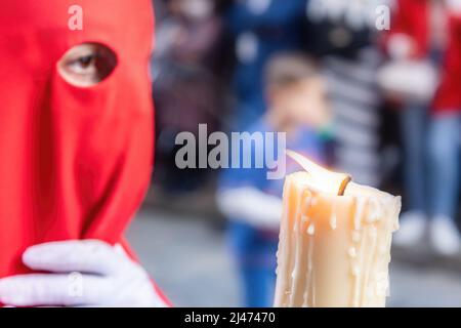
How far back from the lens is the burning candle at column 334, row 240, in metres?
I'd estimate 0.747 metres.

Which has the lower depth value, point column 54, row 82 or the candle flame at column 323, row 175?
The candle flame at column 323, row 175 is in front.

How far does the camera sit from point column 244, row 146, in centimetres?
That's 101.4 centimetres.

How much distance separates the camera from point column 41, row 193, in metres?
It's roughly 0.926 metres from the lens.

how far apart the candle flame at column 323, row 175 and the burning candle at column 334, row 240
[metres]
I'd say 0.051 metres.

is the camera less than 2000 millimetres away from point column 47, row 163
Yes.

